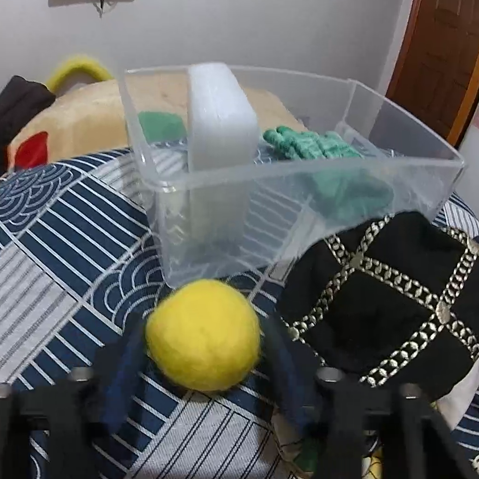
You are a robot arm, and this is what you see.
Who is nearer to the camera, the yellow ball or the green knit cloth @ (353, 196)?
the yellow ball
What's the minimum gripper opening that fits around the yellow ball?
4.5 centimetres
